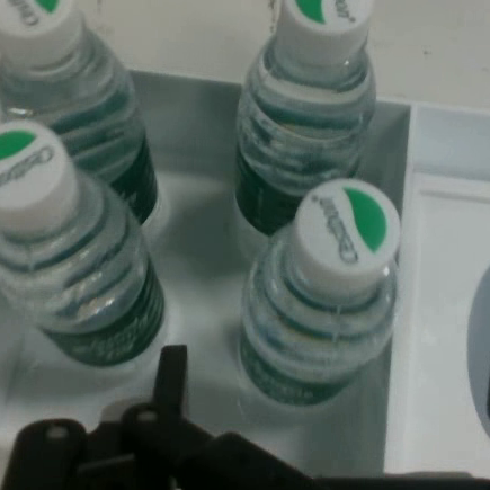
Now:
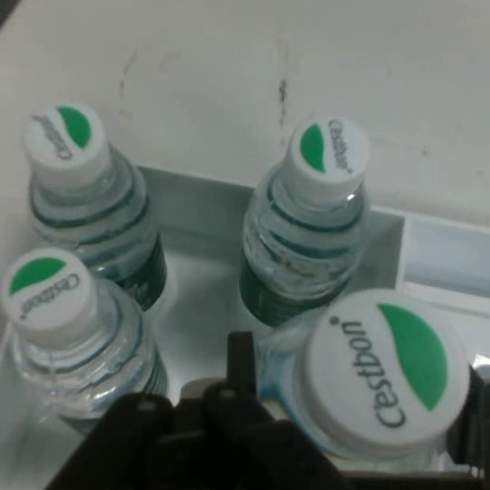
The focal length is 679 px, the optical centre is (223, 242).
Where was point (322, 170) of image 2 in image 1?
[321, 21]
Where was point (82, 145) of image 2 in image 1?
[50, 10]
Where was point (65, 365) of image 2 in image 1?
[44, 258]
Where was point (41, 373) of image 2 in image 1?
[17, 271]
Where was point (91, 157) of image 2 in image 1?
[60, 23]
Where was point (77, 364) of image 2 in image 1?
[56, 257]
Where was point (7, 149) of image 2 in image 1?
out of view
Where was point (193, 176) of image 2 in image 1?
[179, 76]
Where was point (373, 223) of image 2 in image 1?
[379, 116]
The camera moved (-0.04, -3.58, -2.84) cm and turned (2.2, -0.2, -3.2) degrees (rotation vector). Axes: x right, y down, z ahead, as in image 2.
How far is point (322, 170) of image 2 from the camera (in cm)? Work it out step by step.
Same point in image 1: (321, 21)
Lens distortion: small
Without the rotation = (321, 21) rotated by (-2.2, 0.2, 3.2) degrees = (334, 55)
Parallax in y = 55 - 170 = -115 px
Pixels from centre = 55 - 242 = -187 px
Depth = (focal length × move down - pixels from centre × move ahead) / parallax = (679 × (-3.58) - (-187) × (-2.84)) / (-115) = (-2430.82 - 531.08) / (-115) = -2961.9 / (-115) = 25.8 cm
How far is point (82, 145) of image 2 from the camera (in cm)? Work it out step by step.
Same point in image 1: (50, 10)
Lens distortion: small
Without the rotation = (50, 10) rotated by (-2.2, 0.2, 3.2) degrees = (67, 30)
Parallax in y = 30 - 145 = -115 px
Pixels from centre = 30 - 242 = -212 px
Depth = (focal length × move down - pixels from centre × move ahead) / parallax = (679 × (-3.58) - (-212) × (-2.84)) / (-115) = (-2430.82 - 602.08) / (-115) = -3032.9 / (-115) = 26.4 cm
